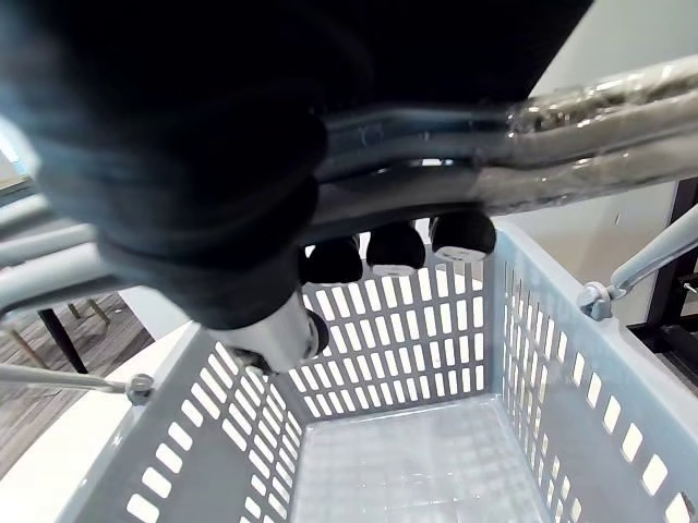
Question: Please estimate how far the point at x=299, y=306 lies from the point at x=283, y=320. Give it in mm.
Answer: 6

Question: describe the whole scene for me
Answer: A light grey plastic basket with slotted walls fills the lower part of the view, and the part of its floor in view looks empty. A dark, blurry gripper covers much of the top, with pale bars running out to both sides. On the left there's a wood-look floor with some furniture legs, and on the right a pale wall and dark items.

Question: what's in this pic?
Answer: A blurry black gripper with rounded fingertips is over a grey plastic basket with slotted sides.

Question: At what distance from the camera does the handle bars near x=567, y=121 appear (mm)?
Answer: 78

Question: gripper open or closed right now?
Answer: It looks partly closed, with the fingertips near each other, but the blur makes it hard to be sure.

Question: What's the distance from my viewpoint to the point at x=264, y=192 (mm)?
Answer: 57

